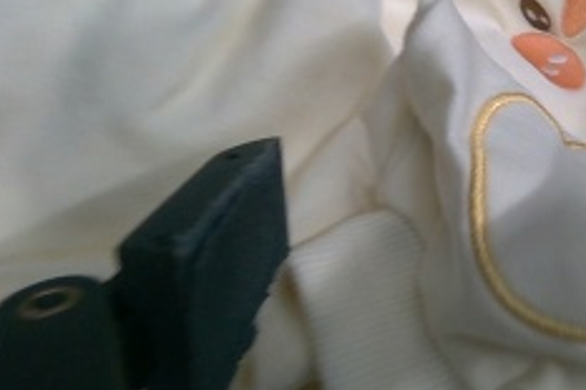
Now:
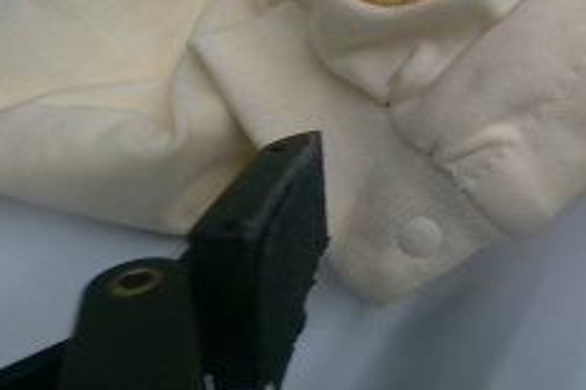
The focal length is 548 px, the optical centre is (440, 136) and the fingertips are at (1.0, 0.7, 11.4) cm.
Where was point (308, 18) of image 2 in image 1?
[421, 257]
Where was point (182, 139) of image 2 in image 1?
out of view
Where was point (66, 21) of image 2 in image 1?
[141, 166]
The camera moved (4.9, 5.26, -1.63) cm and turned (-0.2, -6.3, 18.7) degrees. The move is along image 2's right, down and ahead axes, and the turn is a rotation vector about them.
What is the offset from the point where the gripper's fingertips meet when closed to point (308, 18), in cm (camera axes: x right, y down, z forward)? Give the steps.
Match in image 1: (421, 257)
Lens distortion: small
Without the rotation = (421, 257) rotated by (0.2, 6.3, -18.7) degrees = (520, 246)
Shift in y = 246 - 18 = 228 px
Pixels from centre = 246 - 136 = 110 px
Depth = (focal length * move down - pixels from centre * move ahead) / shift = (548 * 5.26 - 110 * (-1.63)) / 228 = (2882.48 - (-179.3)) / 228 = 3061.78 / 228 = 13.4 cm
Right of the camera = (x - centre x) * depth / focal length = (308 - 440) * 13.4 / 548 = -3.2 cm
Down from the camera = (y - centre y) * depth / focal length = (18 - 136) * 13.4 / 548 = -2.9 cm
Offset = (right, down, depth) - fingertips = (-3.2, -2.9, 13.4) - (1.0, 0.7, 11.4) = (-4.2, -3.6, 2.0) cm
Between the fingers? no
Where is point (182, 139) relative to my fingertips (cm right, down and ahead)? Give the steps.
Match in image 1: out of view, so can't triangulate
Estimated depth: about 12.2 cm
Right of the camera = (x - centre x) * depth / focal length = (182 - 440) * 12.2 / 548 = -5.7 cm
Down from the camera = (y - centre y) * depth / focal length = (139 - 136) * 12.2 / 548 = 0.1 cm
Offset = (right, down, depth) - fingertips = (-5.7, 0.1, 12.2) - (1.0, 0.7, 11.4) = (-6.7, -0.6, 0.8) cm
Between the fingers? no
